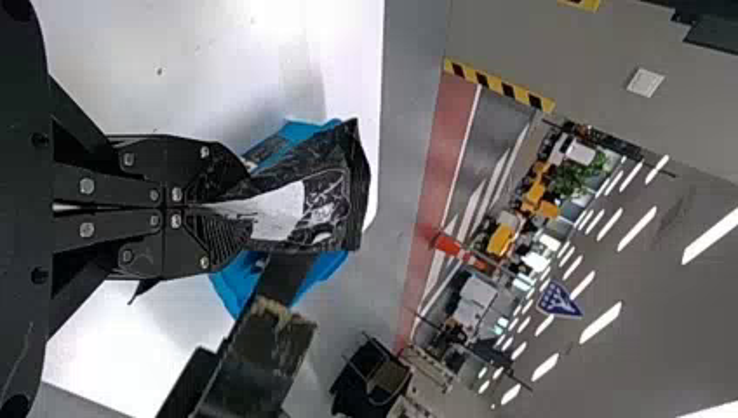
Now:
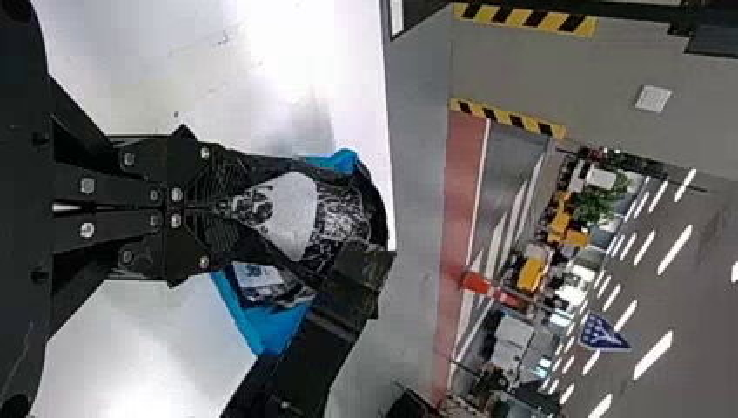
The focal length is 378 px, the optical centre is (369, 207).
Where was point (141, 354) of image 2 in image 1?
[117, 312]
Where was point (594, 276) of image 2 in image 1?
[559, 246]
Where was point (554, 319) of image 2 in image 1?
[516, 283]
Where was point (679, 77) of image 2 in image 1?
[673, 64]
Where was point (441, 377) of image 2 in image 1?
[405, 328]
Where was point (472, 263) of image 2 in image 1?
[446, 226]
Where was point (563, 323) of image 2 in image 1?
[524, 287]
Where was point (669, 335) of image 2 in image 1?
[617, 306]
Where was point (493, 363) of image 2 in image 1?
[455, 318]
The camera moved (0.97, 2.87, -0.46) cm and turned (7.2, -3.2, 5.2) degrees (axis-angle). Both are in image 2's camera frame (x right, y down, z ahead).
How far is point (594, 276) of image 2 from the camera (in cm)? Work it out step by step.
Same point in image 1: (559, 246)
Lens distortion: small
Corrected for the turn = (559, 246) rotated by (-7.2, 3.2, -5.2) degrees = (595, 277)
Shift in x = 595 - 594 = 1 px, too small to triangulate
Estimated depth ≈ 838.1 cm
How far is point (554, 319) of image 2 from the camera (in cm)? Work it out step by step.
Same point in image 1: (516, 283)
Lens distortion: small
Corrected for the turn = (516, 283) rotated by (-7.2, 3.2, -5.2) degrees = (555, 321)
Shift in y = 321 - 319 = 2 px, too small to triangulate
Estimated depth ≈ 756.4 cm
